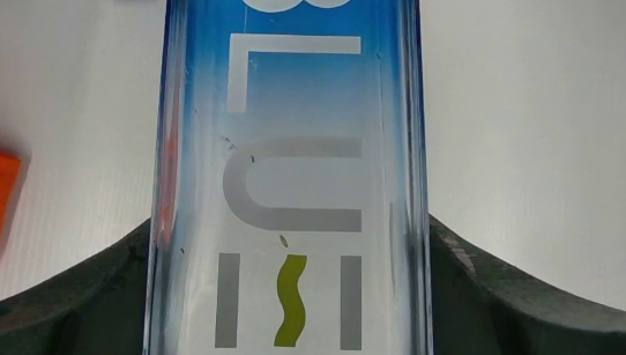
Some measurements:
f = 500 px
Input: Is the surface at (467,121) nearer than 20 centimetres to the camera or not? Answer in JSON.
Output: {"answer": false}
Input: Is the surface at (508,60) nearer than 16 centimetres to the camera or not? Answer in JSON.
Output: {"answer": false}
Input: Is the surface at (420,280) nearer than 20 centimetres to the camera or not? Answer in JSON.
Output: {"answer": true}
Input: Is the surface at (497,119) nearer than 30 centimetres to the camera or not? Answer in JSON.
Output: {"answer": false}
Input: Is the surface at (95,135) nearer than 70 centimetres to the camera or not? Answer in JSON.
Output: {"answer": true}
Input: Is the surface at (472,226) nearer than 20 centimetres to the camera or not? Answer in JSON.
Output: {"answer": false}
